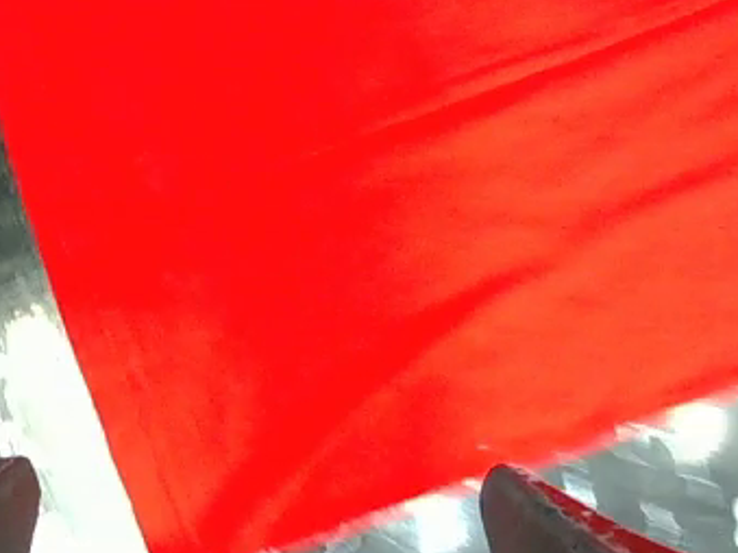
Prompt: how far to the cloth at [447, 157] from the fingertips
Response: 0.209 m

